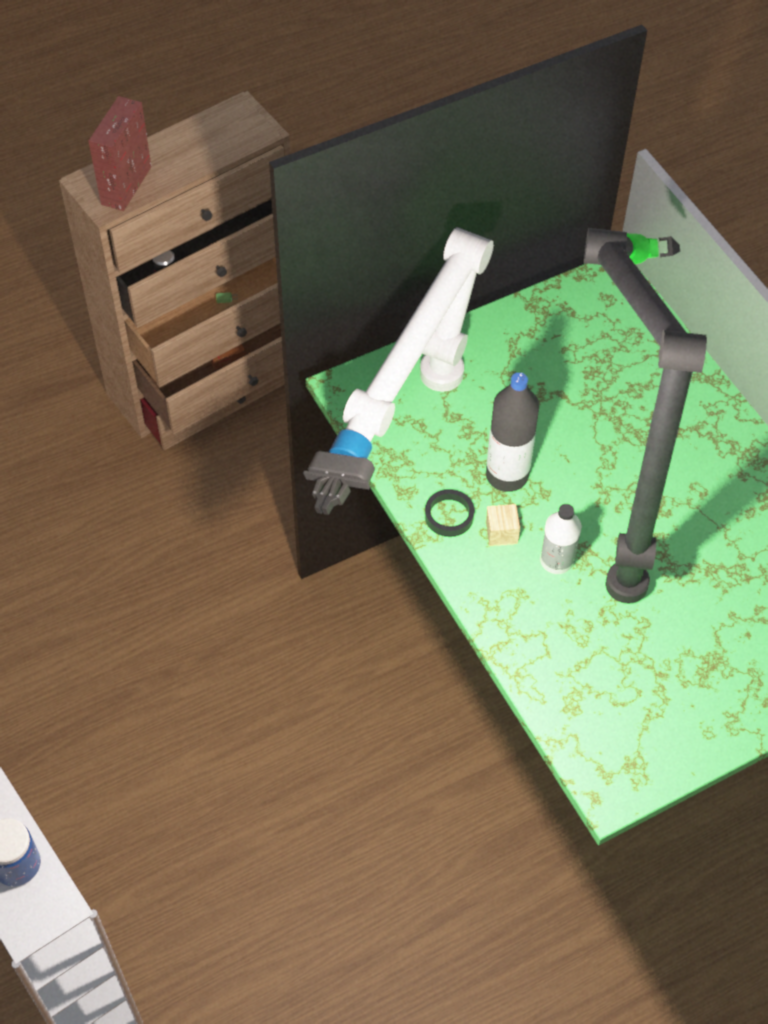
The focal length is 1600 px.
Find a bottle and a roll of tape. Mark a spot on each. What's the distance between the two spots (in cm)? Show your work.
Bottle: pixel (560, 540), depth: about 300.5 cm
Roll of tape: pixel (453, 497), depth: about 318.6 cm
Offset across the image: about 21.0 cm
Depth offset = 318.6 - 300.5 = 18.1 cm
Straight-line distance = sqrt(offset across the image^2 + depth offset^2) = sqrt(21.0^2 + 18.1^2) = 27.7 cm
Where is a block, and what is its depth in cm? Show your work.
Position in the image: (502, 525)
Edges: (501, 506), (504, 544)
Apparent size = sqrt((504 - 501)^2 + (544 - 506)^2) = 38 px
True size: about 7.4 cm
Distance from the camera = focal length * true size / apparent size = 1600 * 7.4 / 38 = 311.6 cm
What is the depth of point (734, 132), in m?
5.086
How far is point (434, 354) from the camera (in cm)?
326.5
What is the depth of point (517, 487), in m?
3.202
